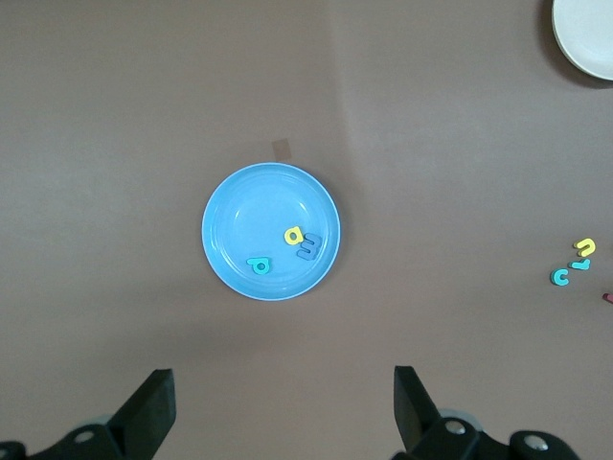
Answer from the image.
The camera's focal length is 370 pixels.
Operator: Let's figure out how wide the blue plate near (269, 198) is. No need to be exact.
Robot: 0.20 m
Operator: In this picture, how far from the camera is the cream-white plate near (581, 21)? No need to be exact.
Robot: 0.52 m
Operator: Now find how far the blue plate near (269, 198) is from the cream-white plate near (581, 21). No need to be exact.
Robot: 0.51 m
